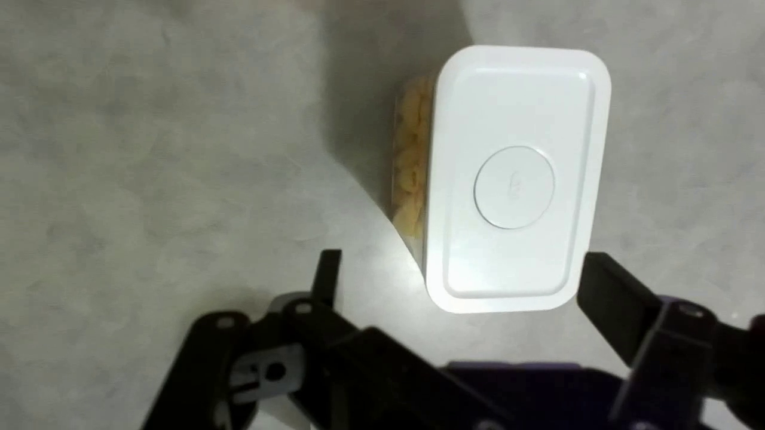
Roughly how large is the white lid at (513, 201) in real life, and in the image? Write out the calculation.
True size ≈ 15.6 cm
Endpoints: (505, 311), (526, 47)
Apparent size = sqrt((526 - 505)^2 + (311 - 47)^2) = 265 px
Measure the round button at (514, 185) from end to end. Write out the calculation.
True size ≈ 4.9 cm
Endpoints: (514, 146), (514, 228)
Apparent size = 228 - 146 = 82 px
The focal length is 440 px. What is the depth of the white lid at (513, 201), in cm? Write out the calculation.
Distance = focal length * true size / apparent size = 440 * 15.6 / 265 = 25.9 cm
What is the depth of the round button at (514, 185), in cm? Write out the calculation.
Distance = focal length * true size / apparent size = 440 * 4.9 / 82 = 26.3 cm
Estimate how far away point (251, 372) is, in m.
0.109
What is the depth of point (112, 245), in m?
0.394
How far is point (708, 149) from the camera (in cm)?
45.4
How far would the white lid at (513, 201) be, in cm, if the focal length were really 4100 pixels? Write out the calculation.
Distance = focal length * true size / apparent size = 4100 * 15.6 / 265 = 241.4 cm
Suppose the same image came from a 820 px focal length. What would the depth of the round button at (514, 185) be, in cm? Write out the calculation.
Distance = focal length * true size / apparent size = 820 * 4.9 / 82 = 49.0 cm
